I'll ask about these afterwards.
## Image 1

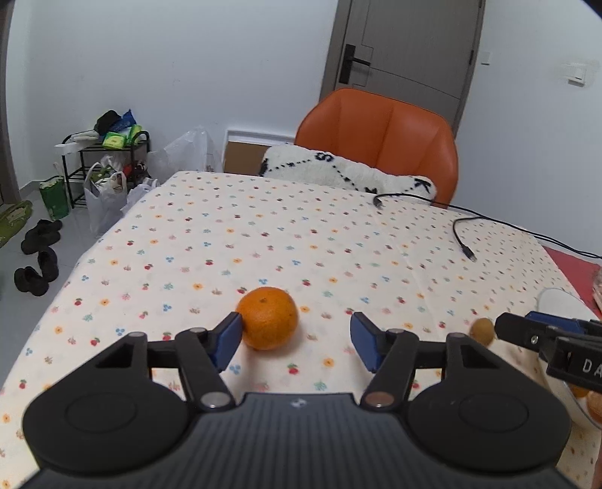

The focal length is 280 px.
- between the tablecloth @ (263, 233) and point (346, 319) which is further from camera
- the tablecloth @ (263, 233)
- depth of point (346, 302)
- approximately 231 mm
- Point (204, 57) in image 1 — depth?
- approximately 1220 mm
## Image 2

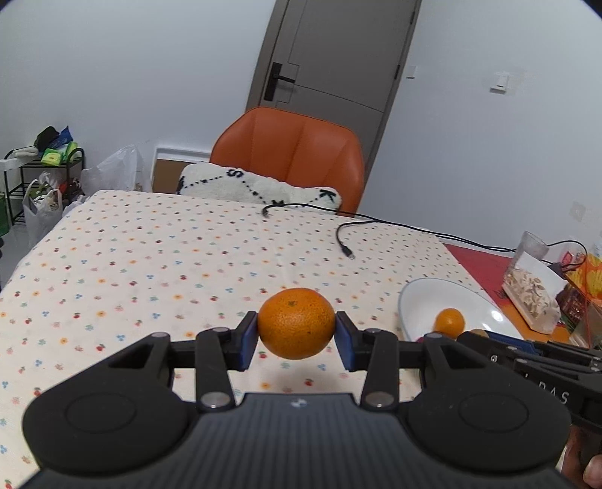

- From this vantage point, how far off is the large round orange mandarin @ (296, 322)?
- approximately 130 mm
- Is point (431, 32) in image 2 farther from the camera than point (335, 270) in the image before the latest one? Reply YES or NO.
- YES
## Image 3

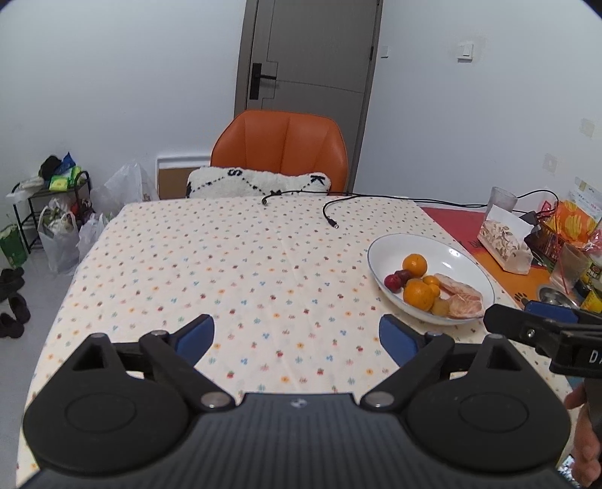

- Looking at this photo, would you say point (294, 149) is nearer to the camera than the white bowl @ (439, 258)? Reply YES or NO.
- NO
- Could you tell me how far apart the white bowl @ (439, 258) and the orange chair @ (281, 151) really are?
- approximately 717 mm
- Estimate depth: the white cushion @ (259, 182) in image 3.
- approximately 882 mm
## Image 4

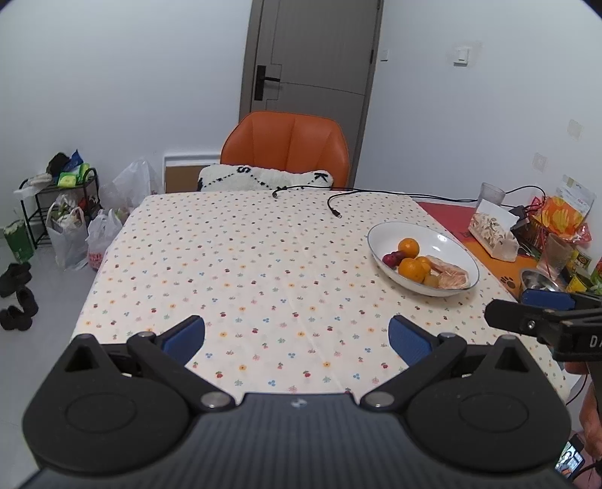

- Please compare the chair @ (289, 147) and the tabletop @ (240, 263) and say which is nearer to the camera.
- the tabletop
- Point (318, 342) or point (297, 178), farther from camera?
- point (297, 178)
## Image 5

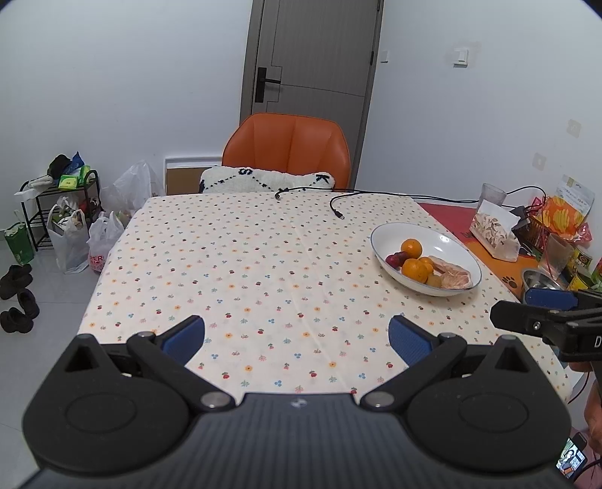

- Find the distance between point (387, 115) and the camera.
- approximately 1575 mm
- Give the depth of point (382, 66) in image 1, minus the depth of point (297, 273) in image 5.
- 840 mm
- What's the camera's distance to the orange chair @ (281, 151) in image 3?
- approximately 965 mm
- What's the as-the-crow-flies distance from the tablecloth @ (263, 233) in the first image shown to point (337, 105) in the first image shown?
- approximately 624 mm
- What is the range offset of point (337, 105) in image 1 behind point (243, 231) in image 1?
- approximately 447 mm
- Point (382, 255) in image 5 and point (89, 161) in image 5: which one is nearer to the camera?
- point (382, 255) in image 5
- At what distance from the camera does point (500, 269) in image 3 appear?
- approximately 477 mm
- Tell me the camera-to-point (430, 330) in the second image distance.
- approximately 300 mm
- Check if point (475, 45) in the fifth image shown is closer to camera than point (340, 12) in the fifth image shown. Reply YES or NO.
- YES
